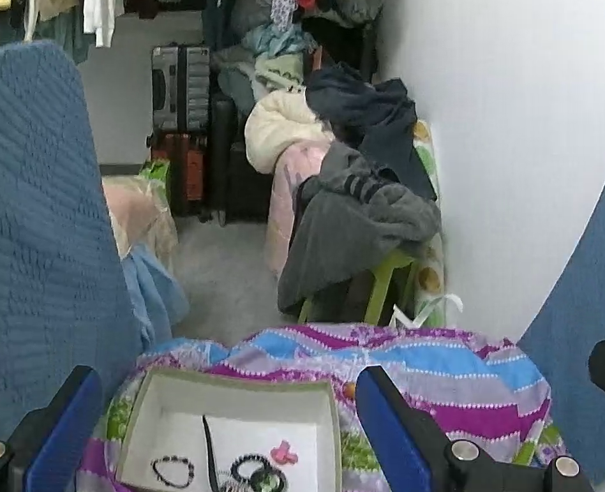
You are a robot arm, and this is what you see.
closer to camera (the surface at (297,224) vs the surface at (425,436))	the surface at (425,436)
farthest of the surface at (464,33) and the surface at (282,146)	the surface at (282,146)
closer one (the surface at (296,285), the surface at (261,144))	the surface at (296,285)
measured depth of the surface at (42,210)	0.3m
